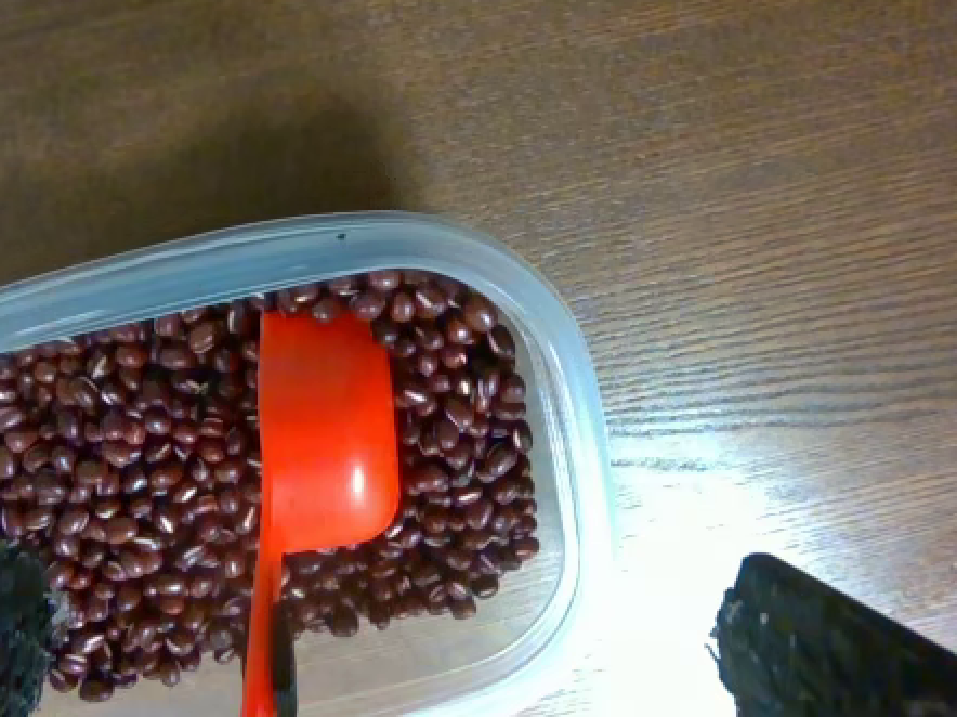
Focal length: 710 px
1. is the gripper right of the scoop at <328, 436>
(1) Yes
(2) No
1
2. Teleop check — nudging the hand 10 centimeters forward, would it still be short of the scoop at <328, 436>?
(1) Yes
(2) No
2
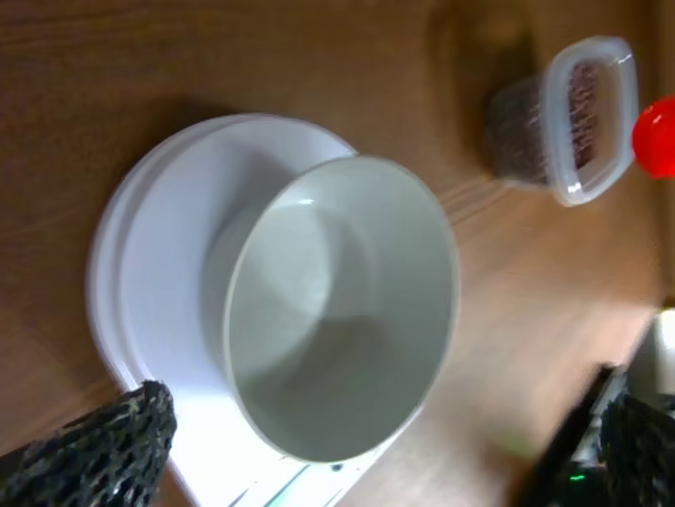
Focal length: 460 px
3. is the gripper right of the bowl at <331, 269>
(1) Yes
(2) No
1
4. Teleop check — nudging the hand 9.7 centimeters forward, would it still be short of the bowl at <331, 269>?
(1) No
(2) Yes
2
